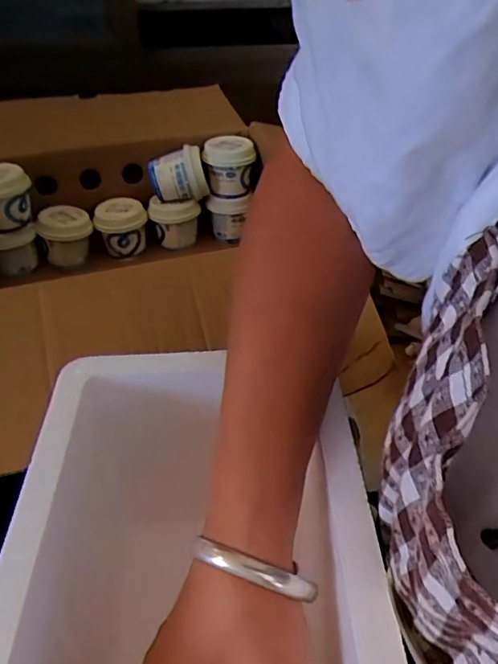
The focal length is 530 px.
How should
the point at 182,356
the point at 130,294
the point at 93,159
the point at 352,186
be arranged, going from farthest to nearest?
the point at 93,159, the point at 130,294, the point at 182,356, the point at 352,186

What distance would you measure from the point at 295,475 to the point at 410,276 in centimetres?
10.5

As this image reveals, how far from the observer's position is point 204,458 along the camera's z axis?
317 millimetres

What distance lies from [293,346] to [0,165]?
548 mm

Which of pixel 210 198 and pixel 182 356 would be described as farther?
pixel 210 198

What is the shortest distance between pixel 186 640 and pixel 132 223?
54.9 centimetres

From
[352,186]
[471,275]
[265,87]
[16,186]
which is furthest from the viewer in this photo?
[265,87]

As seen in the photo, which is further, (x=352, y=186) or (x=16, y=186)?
(x=16, y=186)

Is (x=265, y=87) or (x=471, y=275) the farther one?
(x=265, y=87)

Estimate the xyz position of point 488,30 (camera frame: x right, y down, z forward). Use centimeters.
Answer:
(6.6, -8.2, 14.6)

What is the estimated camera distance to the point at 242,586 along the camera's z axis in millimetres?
228

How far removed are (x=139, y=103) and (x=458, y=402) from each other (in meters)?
0.703

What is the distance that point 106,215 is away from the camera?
700 millimetres

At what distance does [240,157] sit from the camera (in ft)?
2.231

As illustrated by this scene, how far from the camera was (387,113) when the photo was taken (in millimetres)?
176

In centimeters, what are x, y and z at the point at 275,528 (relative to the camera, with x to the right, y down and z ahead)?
(1.2, 8.8, 23.8)

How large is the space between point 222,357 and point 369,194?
6.22 inches

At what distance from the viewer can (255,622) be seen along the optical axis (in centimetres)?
22.3

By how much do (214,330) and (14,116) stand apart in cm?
49.4

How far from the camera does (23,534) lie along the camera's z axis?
24.0 centimetres

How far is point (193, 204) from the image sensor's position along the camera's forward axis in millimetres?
712

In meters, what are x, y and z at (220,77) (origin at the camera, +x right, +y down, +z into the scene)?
(-0.073, -0.654, 1.369)

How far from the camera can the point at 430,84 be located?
0.522 ft
